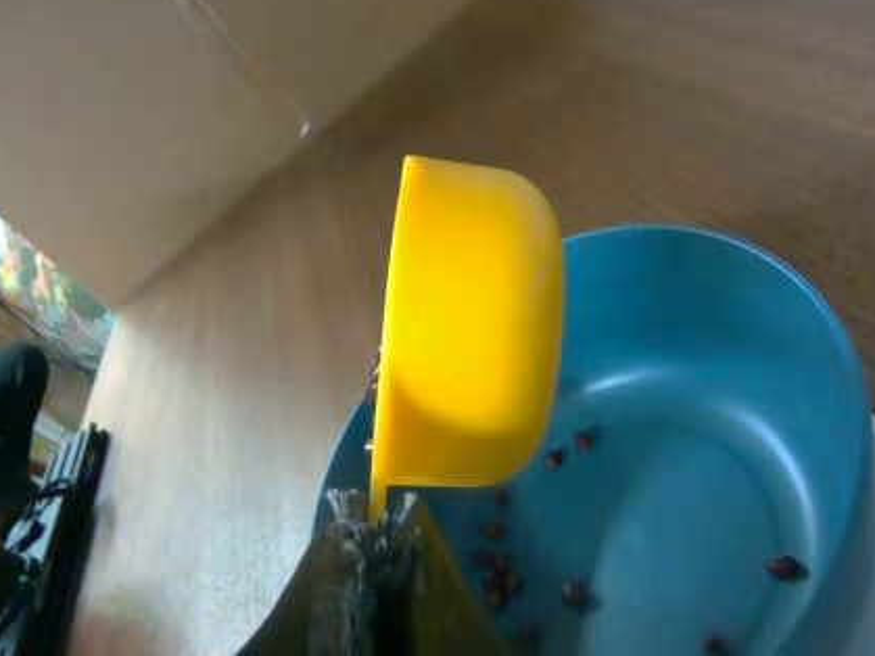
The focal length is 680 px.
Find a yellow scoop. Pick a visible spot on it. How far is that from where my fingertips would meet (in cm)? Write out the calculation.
Where the fingertips would meet: at (387, 527), depth ≈ 9.5 cm
Yellow scoop: at (470, 339), depth ≈ 10.1 cm
Ahead = object depth − fingertip depth = 10.1 − 9.5 = 0.6 cm
Right of the fingertips ≈ 1.2 cm
Down from the fingertips ≈ -2.6 cm
Distance = √(ahead² + right² + down²) = √(0.6² + 1.2² + (-2.6)²) = 2.9 cm
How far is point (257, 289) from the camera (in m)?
0.694
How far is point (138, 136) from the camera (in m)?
0.914
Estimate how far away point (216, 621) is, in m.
0.385
